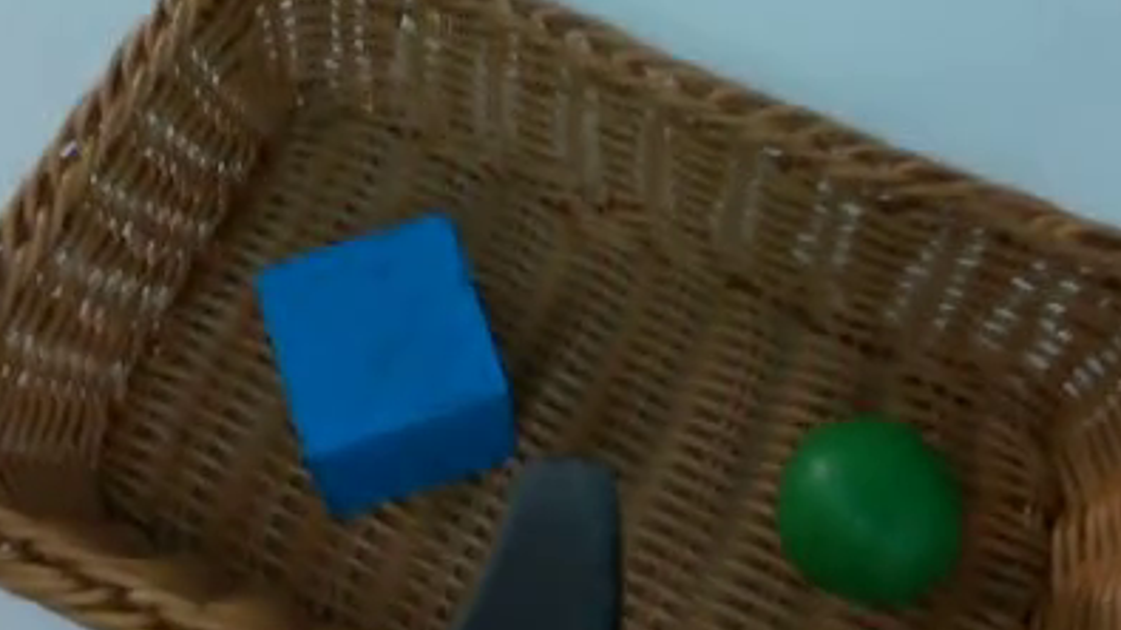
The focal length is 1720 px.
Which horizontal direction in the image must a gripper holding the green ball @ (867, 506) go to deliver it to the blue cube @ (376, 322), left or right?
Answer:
left
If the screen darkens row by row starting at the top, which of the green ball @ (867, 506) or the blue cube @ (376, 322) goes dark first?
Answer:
the blue cube
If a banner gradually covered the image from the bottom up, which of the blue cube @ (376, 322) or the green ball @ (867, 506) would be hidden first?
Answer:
the green ball
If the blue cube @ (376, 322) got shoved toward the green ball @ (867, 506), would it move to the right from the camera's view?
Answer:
yes
